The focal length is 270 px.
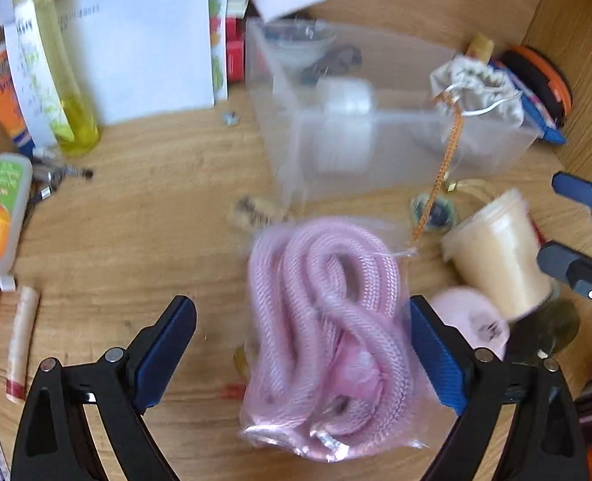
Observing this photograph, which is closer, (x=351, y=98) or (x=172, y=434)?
(x=172, y=434)

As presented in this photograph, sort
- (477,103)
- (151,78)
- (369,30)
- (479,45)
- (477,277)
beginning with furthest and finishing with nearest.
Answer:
(479,45) > (369,30) > (151,78) > (477,103) > (477,277)

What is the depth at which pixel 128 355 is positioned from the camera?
0.07 metres

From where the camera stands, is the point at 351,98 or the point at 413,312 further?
the point at 351,98

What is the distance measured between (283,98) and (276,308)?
0.09m

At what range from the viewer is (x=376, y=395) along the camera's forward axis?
83mm

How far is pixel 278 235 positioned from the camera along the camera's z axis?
0.12m

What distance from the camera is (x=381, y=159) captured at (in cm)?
15.1

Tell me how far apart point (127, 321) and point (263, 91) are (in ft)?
0.55

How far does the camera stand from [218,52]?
0.628 ft

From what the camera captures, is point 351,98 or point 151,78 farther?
point 151,78

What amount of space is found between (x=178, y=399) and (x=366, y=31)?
32.9cm

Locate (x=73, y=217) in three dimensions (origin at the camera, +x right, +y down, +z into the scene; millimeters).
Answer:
(-169, -14, 152)

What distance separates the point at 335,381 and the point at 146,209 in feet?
0.51

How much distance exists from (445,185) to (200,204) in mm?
196

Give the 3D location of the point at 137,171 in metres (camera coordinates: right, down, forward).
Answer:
(-0.123, -0.051, 0.178)

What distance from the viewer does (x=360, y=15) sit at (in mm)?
260

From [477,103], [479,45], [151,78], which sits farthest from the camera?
[479,45]

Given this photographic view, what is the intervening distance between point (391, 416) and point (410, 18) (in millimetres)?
445

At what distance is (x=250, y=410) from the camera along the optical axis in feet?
0.28

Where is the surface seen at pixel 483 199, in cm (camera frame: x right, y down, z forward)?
(17.4, -3.6, 20.5)

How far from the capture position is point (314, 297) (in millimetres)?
105

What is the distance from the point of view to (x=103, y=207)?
0.525 feet
